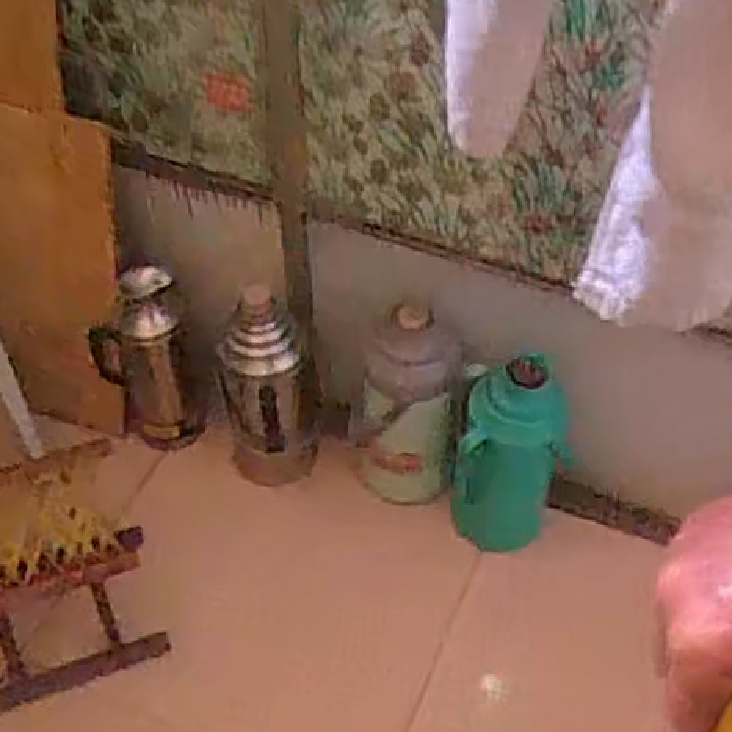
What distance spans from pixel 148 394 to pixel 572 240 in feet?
2.40

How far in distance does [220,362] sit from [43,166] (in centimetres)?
38.7

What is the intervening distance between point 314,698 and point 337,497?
1.069 feet

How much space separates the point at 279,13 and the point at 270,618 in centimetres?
92.8

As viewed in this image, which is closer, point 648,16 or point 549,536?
point 648,16

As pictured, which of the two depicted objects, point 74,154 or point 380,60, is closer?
point 380,60

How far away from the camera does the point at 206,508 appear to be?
63.02 inches

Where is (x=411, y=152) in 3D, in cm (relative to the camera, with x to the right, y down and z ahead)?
(6.3, -29.6, 131.9)

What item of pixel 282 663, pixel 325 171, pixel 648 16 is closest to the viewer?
pixel 648 16

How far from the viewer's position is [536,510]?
1.57 m

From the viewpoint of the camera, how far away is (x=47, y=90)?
54.43 inches

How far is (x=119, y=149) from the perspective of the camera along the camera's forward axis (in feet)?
4.64

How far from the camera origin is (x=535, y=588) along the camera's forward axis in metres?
1.66

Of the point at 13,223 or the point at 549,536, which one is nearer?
the point at 13,223

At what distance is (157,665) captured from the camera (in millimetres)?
1425

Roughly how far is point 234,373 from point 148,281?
0.19 metres

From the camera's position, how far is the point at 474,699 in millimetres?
1689

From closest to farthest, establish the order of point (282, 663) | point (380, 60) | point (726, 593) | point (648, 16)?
point (726, 593) → point (648, 16) → point (380, 60) → point (282, 663)

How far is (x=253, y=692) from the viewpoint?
58.05 inches

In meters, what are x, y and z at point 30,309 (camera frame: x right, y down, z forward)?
(-0.516, -0.087, 1.476)

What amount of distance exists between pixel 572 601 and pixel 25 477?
3.062 feet

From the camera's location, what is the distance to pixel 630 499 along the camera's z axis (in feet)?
5.19

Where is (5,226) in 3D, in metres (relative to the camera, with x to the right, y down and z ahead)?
(-0.535, -0.207, 1.426)
